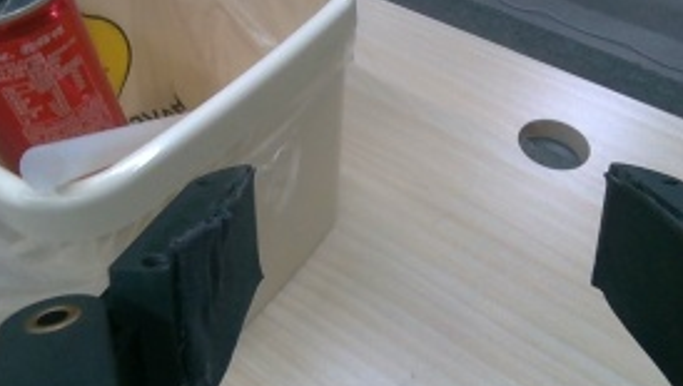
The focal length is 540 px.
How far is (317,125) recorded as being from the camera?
0.789 ft

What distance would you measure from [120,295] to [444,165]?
0.303 m

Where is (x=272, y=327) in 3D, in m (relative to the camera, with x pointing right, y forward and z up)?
(-0.035, 0.287, -0.069)

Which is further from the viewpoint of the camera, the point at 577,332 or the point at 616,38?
the point at 616,38

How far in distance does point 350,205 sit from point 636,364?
177 millimetres

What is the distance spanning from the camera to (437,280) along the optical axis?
0.991 feet

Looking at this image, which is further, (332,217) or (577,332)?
(332,217)

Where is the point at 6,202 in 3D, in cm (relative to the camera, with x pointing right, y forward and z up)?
(-9.3, 15.7, -0.3)

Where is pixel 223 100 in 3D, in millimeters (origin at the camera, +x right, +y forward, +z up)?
(-38, 177, 30)

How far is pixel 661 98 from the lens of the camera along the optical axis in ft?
4.259

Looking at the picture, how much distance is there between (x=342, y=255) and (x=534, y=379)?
0.120 meters

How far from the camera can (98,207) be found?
0.158 metres

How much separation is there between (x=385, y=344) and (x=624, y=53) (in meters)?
1.426

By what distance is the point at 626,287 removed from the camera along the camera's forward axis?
8.8 cm

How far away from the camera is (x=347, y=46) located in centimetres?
22.8

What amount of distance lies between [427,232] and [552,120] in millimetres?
138

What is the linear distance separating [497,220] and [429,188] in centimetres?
4.6

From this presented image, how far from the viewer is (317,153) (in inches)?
10.03

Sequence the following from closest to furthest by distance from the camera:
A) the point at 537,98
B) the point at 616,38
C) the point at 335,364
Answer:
the point at 335,364 → the point at 537,98 → the point at 616,38

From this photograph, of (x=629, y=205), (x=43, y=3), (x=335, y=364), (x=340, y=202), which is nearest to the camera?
(x=629, y=205)

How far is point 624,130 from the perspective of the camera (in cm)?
37.3

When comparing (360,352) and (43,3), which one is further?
(360,352)

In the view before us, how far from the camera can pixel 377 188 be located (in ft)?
1.125
